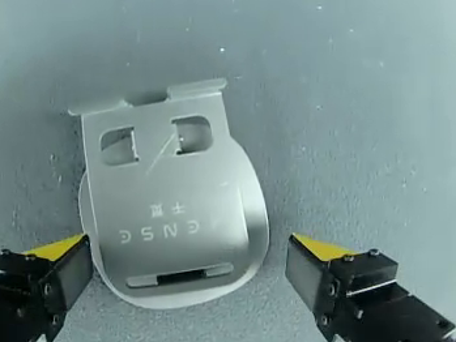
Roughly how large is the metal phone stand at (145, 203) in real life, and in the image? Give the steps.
True size ≈ 8.6 cm
Opposite edges: (81, 218), (256, 178)
Size in the image = √((256 − 81)² + (218 − 178)²) = 180 px
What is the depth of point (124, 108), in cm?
11.0
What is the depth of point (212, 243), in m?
0.10
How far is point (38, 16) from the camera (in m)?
0.14
